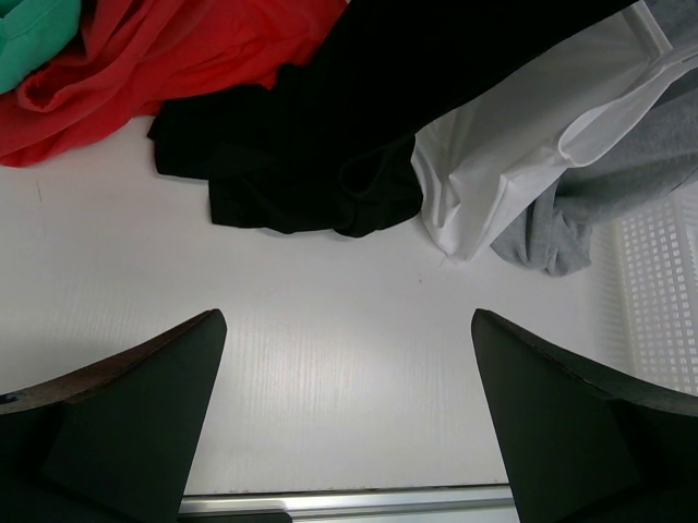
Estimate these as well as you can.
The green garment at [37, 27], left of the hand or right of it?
Left.
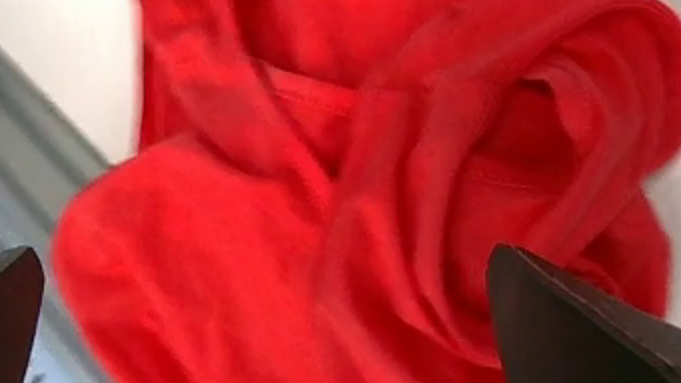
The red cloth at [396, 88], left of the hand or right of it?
Right.
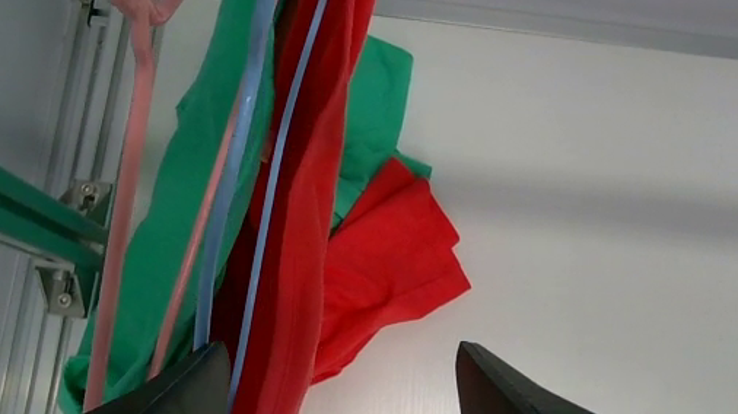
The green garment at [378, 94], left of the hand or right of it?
Right.
